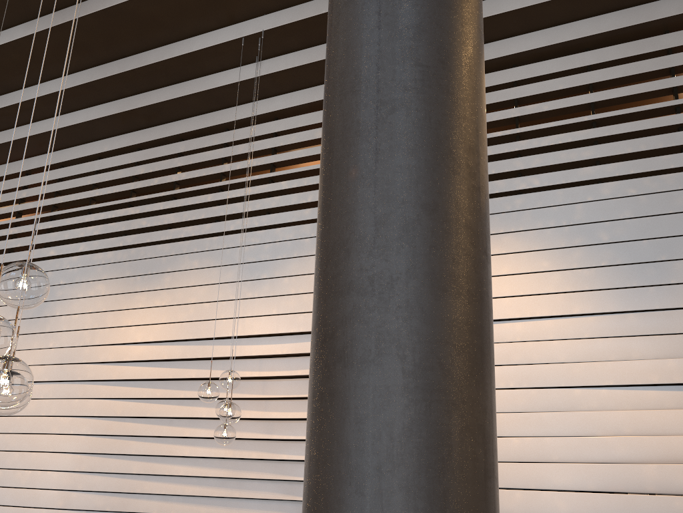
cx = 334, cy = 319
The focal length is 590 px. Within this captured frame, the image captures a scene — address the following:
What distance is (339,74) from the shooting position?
128cm

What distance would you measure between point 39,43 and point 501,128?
5.13m

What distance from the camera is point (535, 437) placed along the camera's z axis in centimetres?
410

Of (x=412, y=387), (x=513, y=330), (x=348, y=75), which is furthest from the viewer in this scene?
(x=513, y=330)

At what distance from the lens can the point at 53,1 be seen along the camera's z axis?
18.5ft

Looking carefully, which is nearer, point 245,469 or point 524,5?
point 524,5

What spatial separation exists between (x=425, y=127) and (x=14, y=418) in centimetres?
634

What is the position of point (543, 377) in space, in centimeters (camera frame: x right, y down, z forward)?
(153, 42, 431)

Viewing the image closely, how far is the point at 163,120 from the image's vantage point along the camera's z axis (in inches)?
257

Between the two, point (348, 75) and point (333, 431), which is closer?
point (333, 431)

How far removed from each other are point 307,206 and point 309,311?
43.0 inches

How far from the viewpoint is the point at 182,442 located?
5.69 metres

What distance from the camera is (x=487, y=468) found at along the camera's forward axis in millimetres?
1043

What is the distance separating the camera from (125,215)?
6.40 meters

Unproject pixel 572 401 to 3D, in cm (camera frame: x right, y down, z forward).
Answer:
(170, 58, 419)

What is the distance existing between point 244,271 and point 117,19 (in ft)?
8.79

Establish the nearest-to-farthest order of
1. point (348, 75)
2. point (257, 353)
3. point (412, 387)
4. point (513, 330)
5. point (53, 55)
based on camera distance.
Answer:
1. point (412, 387)
2. point (348, 75)
3. point (513, 330)
4. point (257, 353)
5. point (53, 55)

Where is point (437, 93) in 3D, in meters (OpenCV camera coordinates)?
(0.21, -0.46, 1.18)

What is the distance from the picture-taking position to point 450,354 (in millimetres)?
1045

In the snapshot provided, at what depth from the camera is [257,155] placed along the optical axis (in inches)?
242

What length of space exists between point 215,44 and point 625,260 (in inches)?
163

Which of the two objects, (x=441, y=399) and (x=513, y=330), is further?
(x=513, y=330)

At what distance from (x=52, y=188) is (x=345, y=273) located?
708 centimetres
